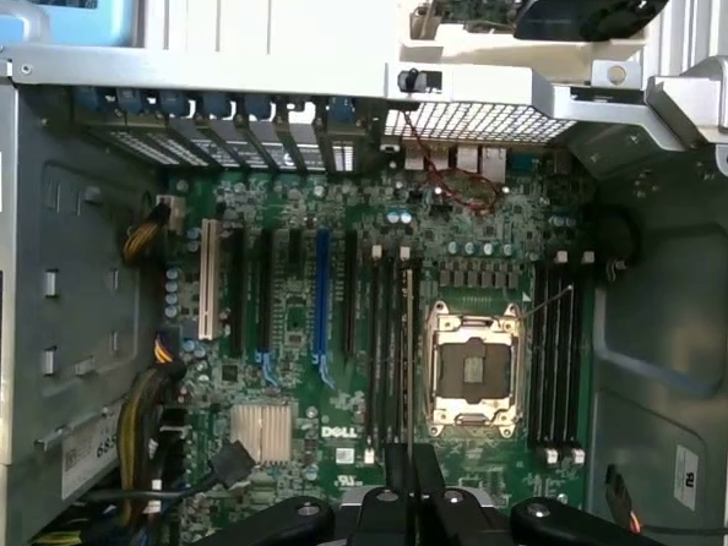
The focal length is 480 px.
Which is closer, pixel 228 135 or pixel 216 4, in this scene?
pixel 228 135

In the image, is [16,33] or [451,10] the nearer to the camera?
[16,33]

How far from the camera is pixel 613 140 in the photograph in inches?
10.49

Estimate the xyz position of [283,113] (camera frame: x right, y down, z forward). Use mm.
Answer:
(-42, -83, 252)

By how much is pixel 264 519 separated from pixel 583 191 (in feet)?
1.153

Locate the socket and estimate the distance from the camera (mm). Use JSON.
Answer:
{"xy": [477, 367], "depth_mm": 365}

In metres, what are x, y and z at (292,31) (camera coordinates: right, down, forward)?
(-0.056, -0.190, 0.380)

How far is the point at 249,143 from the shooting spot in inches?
11.28

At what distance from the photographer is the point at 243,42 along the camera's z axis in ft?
1.241

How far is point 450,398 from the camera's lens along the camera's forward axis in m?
0.364

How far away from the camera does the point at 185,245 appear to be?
359mm

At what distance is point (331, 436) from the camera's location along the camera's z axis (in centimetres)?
36.4

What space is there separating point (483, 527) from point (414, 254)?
26.7 cm

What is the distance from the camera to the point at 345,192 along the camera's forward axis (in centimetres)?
36.4

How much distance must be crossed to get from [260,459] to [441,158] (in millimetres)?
259

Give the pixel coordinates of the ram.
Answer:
[408,344]

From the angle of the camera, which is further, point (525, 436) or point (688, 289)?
point (525, 436)

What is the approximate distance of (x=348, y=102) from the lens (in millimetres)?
238

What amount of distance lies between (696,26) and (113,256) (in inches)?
18.76
